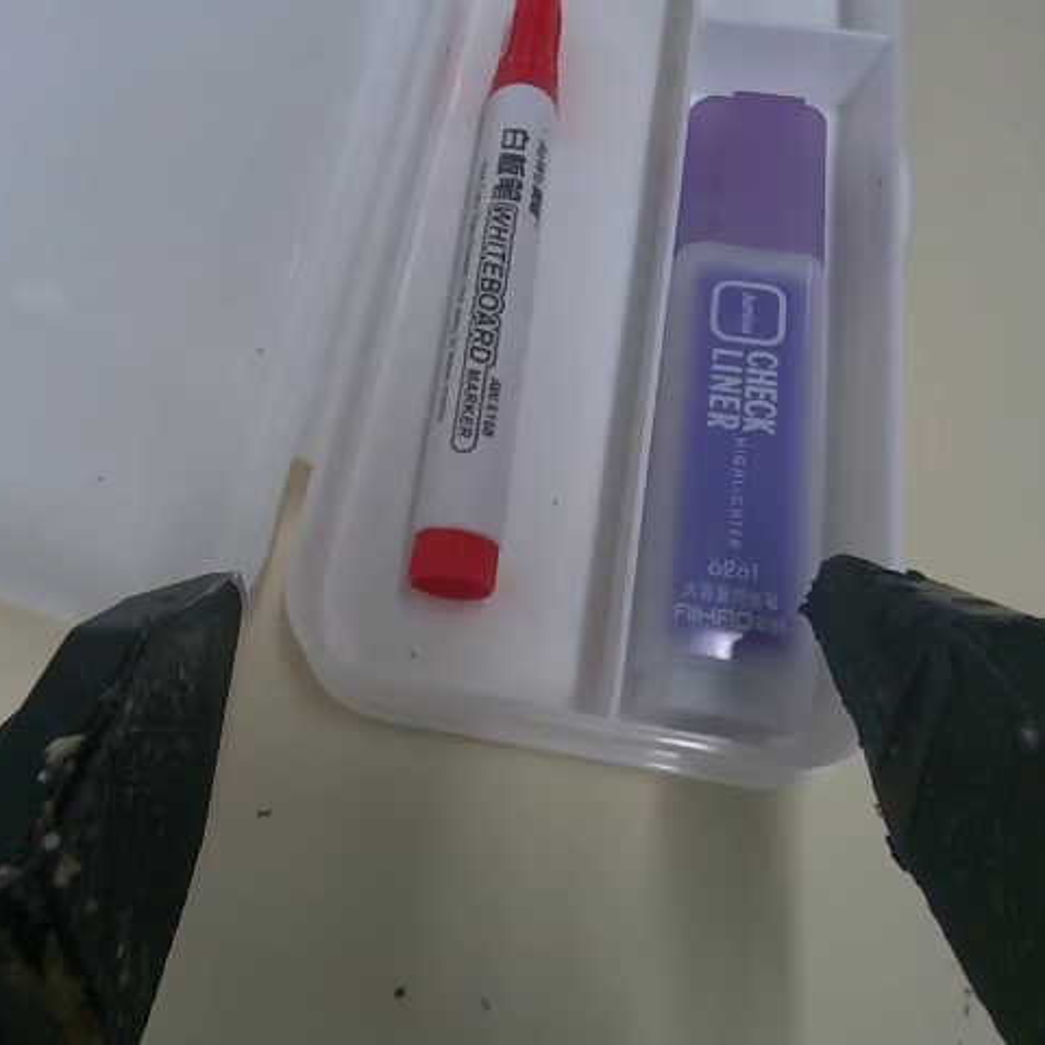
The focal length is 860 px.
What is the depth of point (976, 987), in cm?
7.2
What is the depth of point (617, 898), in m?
0.123
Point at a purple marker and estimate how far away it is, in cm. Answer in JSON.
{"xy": [736, 469], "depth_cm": 12.9}
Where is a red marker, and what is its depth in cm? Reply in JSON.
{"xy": [460, 501], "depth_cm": 13.3}
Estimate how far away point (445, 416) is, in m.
0.138
